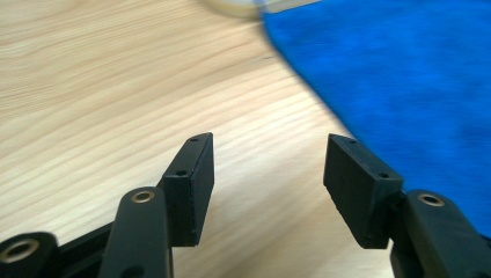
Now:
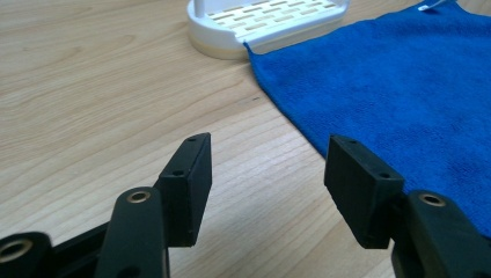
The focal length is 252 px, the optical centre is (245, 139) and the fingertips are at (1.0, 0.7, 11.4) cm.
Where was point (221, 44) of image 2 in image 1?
[232, 1]
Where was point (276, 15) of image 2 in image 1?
out of view
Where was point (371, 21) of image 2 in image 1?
out of view
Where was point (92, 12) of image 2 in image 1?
out of view
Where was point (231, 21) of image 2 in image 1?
out of view
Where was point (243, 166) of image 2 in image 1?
[256, 122]
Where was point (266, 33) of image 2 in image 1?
out of view
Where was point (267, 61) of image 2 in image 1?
[280, 19]
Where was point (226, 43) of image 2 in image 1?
[237, 1]
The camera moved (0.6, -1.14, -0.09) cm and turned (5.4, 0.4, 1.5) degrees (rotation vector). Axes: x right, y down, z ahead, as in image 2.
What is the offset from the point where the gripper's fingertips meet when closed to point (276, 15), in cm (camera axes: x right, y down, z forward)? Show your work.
In image 1: out of view, so can't triangulate
Depth ≈ 23.1 cm
Right of the camera = (x − centre x) × depth / focal length = (276 − 245) × 23.1 / 252 = 2.8 cm
Down from the camera = (y − centre y) × depth / focal length = (15 − 139) × 23.1 / 252 = -11.4 cm
From the fingertips = (right, down, depth) − fingertips = (2.8, -11.4, 23.1) − (1.0, 0.7, 11.4) = (1.8, -12.1, 11.7) cm
Between the fingers? no
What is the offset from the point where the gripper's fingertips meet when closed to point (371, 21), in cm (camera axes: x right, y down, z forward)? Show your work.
In image 1: out of view, so can't triangulate
Depth ≈ 25.1 cm
Right of the camera ≈ 12.6 cm
Down from the camera ≈ -11.9 cm
From the fingertips = (right, down, depth) − fingertips = (12.6, -11.9, 25.1) − (1.0, 0.7, 11.4) = (11.6, -12.6, 13.7) cm
Between the fingers? no
